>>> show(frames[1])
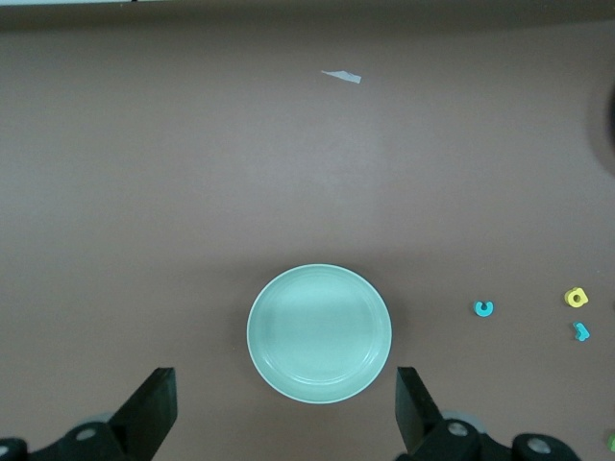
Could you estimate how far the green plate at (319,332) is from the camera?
52.6 cm
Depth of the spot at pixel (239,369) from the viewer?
53.8 cm
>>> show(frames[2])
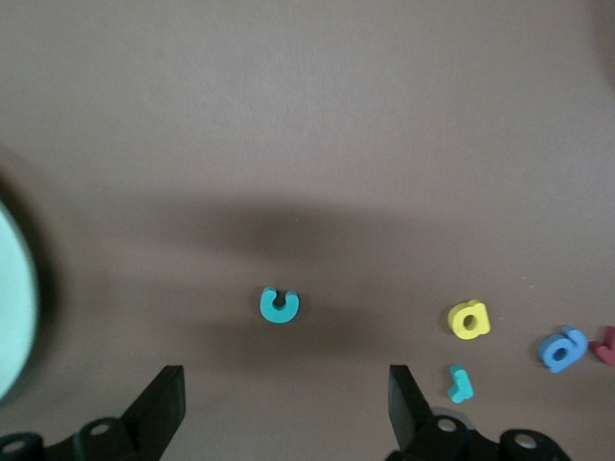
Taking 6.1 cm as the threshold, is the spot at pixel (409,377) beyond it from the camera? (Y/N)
Y
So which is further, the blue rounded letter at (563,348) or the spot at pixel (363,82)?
the blue rounded letter at (563,348)
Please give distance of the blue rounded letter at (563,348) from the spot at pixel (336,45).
26.0 cm
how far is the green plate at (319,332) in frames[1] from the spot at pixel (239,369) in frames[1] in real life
12.9 cm
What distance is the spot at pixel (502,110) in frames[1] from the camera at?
50.2 cm
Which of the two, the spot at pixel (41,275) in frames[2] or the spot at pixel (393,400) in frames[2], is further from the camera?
the spot at pixel (41,275) in frames[2]
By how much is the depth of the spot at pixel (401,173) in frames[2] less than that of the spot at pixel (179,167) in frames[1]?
28.4 cm
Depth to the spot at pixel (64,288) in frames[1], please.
53.4 cm
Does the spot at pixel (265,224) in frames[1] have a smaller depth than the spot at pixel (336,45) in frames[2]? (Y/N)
N
